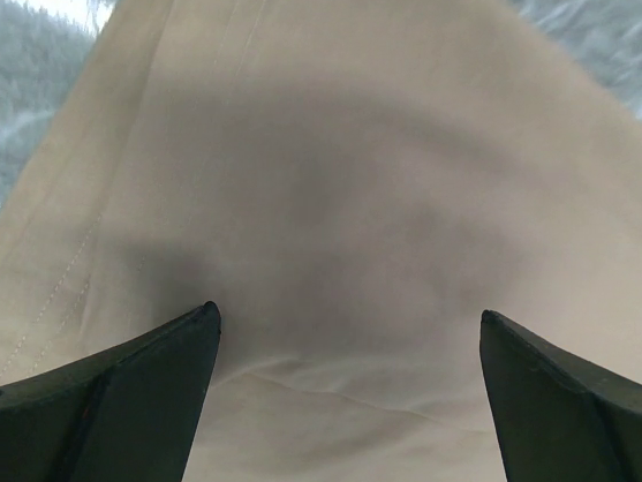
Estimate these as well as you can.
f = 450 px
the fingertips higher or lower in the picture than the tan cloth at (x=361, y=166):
lower
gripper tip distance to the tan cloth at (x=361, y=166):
54 mm
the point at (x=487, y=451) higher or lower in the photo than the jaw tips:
lower
